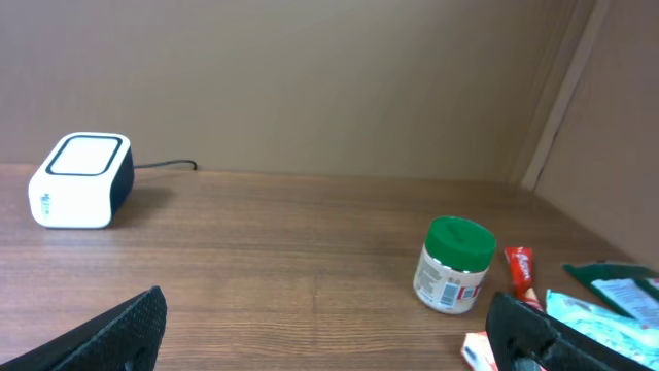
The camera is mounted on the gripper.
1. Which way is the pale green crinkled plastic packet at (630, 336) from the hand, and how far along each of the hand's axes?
29.5cm right, 19.7cm down, 16.3cm forward
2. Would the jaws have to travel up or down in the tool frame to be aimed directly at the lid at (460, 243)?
down
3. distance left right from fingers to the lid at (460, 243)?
13.2cm right
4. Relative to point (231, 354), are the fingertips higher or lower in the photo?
higher
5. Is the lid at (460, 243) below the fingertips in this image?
no
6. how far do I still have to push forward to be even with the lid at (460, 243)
20.6cm
